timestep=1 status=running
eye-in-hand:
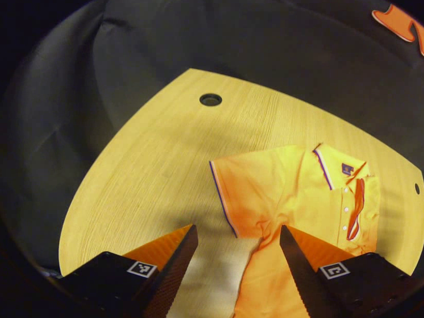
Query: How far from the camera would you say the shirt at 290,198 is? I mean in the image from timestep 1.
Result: about 260 mm
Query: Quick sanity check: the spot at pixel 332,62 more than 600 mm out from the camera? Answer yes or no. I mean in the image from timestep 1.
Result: no
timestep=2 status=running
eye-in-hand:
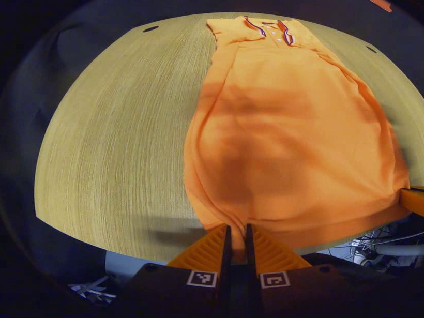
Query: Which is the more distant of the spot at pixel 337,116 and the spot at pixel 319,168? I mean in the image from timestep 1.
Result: the spot at pixel 337,116
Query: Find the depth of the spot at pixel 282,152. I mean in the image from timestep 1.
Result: about 318 mm
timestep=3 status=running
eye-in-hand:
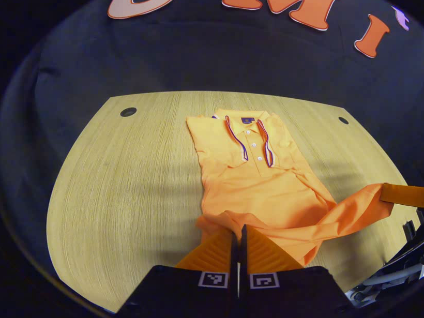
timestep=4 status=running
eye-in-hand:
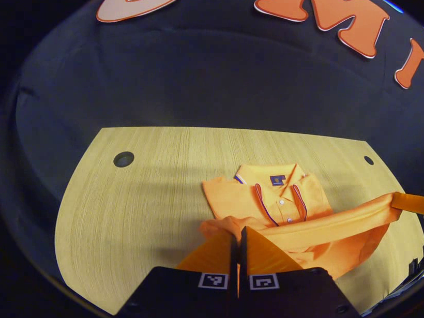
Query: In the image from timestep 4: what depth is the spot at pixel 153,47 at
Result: about 280 mm
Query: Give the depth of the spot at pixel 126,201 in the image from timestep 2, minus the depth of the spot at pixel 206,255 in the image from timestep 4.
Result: 67 mm
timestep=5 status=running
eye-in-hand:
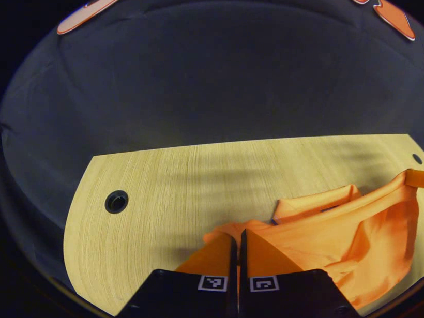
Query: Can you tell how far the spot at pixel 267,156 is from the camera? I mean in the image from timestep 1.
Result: about 312 mm
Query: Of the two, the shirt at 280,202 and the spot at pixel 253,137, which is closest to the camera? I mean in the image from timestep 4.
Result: the shirt at 280,202
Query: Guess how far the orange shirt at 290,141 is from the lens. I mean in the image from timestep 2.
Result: about 155 mm
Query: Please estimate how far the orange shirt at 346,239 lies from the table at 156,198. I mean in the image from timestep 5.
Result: about 324 mm
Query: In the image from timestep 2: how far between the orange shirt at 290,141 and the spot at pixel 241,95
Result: about 84 mm
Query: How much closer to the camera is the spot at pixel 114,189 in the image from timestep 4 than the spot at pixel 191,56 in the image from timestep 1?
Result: 109 mm
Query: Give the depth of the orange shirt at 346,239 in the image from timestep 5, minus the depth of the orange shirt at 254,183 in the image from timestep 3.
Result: -156 mm
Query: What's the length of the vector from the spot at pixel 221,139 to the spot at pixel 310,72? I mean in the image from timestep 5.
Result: about 239 mm
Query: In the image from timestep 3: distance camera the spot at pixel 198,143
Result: about 383 mm
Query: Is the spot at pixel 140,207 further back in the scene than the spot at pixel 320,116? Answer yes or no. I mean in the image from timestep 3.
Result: no
